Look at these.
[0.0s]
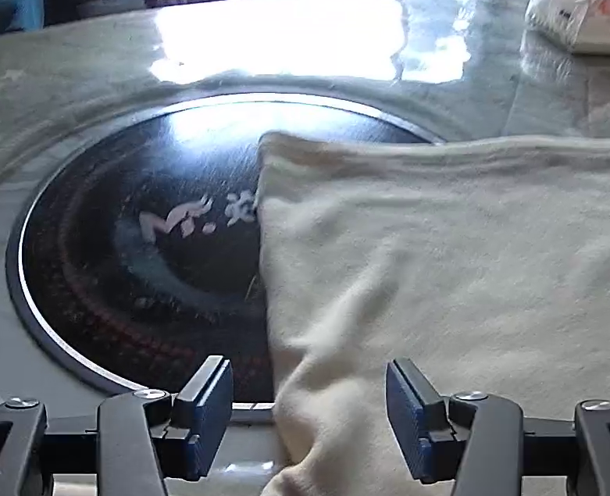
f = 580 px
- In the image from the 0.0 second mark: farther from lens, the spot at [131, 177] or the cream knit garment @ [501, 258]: The spot at [131, 177].
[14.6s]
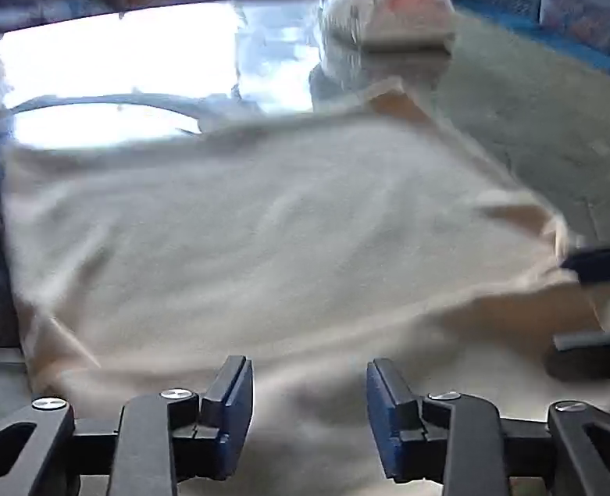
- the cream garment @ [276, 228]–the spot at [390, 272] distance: 62 mm.
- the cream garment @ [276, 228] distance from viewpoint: 288 mm.
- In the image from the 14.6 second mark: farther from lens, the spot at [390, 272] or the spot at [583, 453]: The spot at [390, 272].
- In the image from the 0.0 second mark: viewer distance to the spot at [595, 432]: 85 mm.
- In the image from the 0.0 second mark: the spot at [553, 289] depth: 223 mm.
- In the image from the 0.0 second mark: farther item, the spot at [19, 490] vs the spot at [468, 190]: The spot at [468, 190].
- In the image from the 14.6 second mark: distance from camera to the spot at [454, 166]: 351 mm.
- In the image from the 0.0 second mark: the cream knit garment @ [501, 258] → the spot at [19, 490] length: 213 mm.
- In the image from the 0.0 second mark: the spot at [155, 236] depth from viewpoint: 255 mm.
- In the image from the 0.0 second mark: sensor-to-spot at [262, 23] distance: 479 mm.
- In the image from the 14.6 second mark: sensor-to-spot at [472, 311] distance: 225 mm.
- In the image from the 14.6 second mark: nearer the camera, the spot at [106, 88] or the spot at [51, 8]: The spot at [106, 88].
